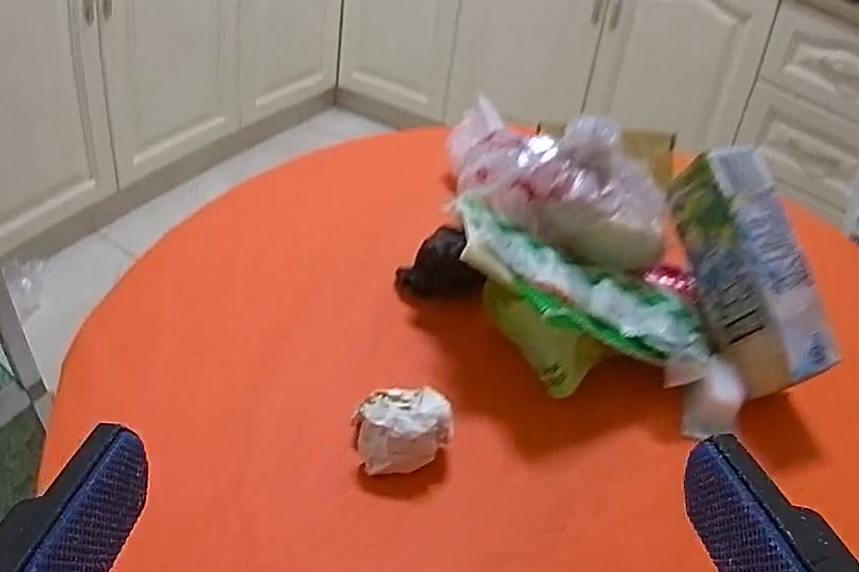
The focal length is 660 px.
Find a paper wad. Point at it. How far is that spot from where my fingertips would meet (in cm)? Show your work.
Where the fingertips would meet: at (414, 426), depth ≈ 13.1 cm
Paper wad: at (404, 428), depth ≈ 33.5 cm
Ahead = object depth - fingertip depth = 33.5 - 13.1 = 20.4 cm
Right of the fingertips ≈ -0.6 cm
Down from the fingertips ≈ 5.5 cm
Total distance = sqrt(ahead^2 + right^2 + down^2) = sqrt(20.4^2 + (-0.6)^2 + 5.5^2) = 21.1 cm
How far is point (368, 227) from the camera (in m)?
0.533
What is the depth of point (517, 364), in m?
0.433
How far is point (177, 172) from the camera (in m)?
1.756
